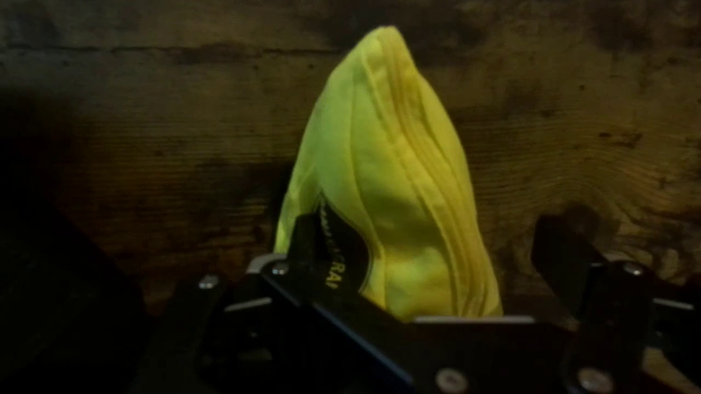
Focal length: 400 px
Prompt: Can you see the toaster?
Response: No.

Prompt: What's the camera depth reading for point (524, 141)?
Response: Roughly 7.4 in.

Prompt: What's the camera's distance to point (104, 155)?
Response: Roughly 6.5 in.

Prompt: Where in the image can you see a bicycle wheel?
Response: There isn't a bicycle wheel in this view.

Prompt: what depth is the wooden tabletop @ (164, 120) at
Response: Roughly 6.5 in.

